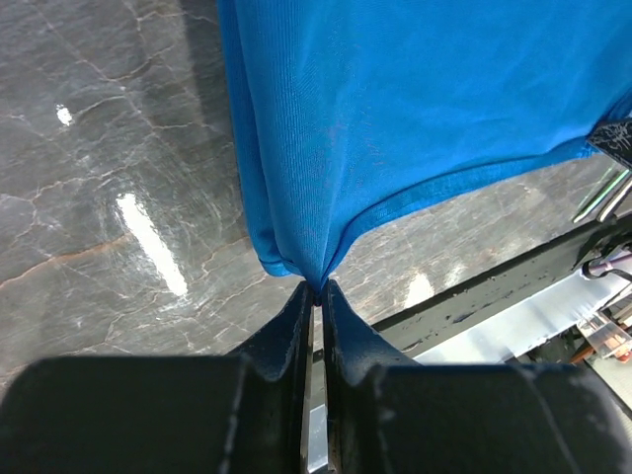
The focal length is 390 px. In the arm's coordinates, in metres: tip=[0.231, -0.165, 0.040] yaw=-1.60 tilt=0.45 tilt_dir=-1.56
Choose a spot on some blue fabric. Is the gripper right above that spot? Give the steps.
Blue fabric: at (378, 111)
Where the gripper would land: (283, 227)
Gap right in the image ~ 0.042 m
Gap up in the image ~ 0.047 m
Image right, in the arm's axes = (cos(yaw), sin(yaw)) = (cos(-1.60), sin(-1.60)) = (-0.029, -1.000)
Image up, in the arm's axes = (-sin(yaw), cos(yaw)) = (1.000, -0.029)
Move = gap right * image right + gap up * image up = 0.042 * (-0.029, -1.000) + 0.047 * (1.000, -0.029) = (0.046, -0.043) m
Goal = tip + move = (0.231, -0.165) + (0.046, -0.043) = (0.277, -0.208) m
Distance to move = sqrt(0.046**2 + (-0.043)**2) = 0.063 m
Lined up (within 0.02 m)? 0.063 >= 0.02, so no
